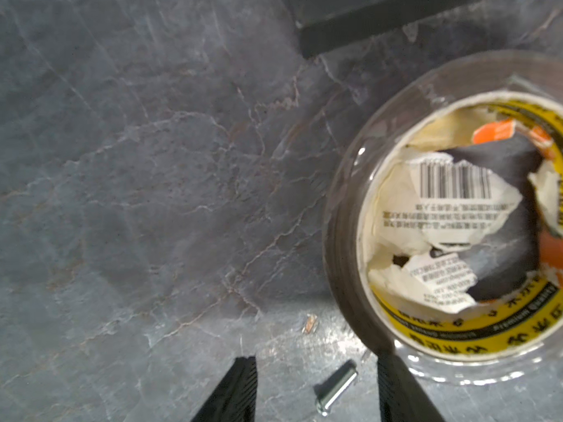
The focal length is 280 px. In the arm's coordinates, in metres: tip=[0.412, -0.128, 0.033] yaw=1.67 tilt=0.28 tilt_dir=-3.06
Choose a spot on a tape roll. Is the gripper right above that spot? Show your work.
Tape roll: at (343, 253)
Spot straight below the gripper: (312, 338)
Error right in the picture ≈ 0.010 m
Error up in the picture ≈ 0.040 m
Picture right, in the arm's axes = (cos(yaw), sin(yaw)) = (cos(1.67), sin(1.67)) = (-0.099, 0.995)
Picture up, in the arm's axes = (-sin(yaw), cos(yaw)) = (-0.995, -0.099)
Move = error right × picture right + error up × picture up = 0.010 × (-0.099, 0.995) + 0.040 × (-0.995, -0.099) = (-0.041, 0.006) m
Target = tip + move = (0.412, -0.128) + (-0.041, 0.006) = (0.371, -0.122) m
Distance to move = √((-0.041)² + 0.006²) = 0.041 m
Lined up (within 0.02 m)? 0.041 ≥ 0.02, so no
